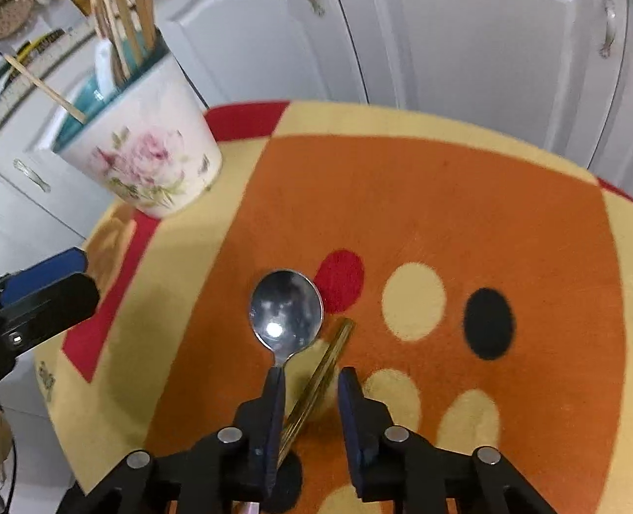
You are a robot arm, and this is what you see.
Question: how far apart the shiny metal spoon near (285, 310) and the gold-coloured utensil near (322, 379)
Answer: about 0.036 metres

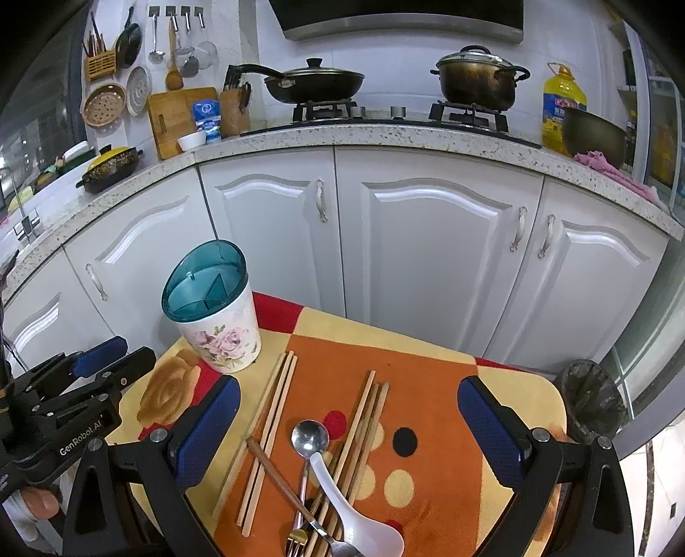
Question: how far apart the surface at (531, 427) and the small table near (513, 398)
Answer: about 0.046 metres

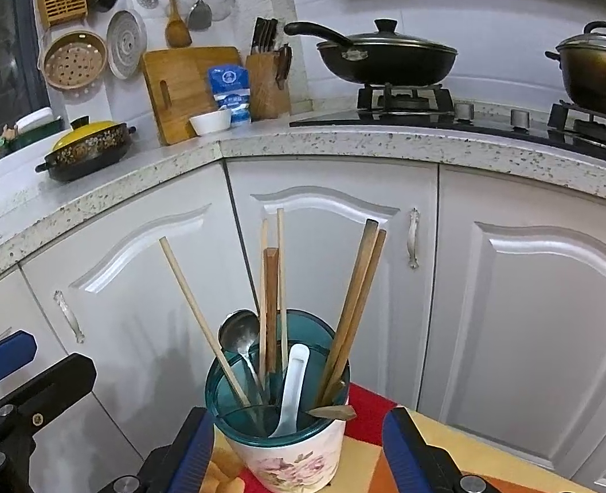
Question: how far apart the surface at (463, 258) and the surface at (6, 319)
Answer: about 0.733 metres

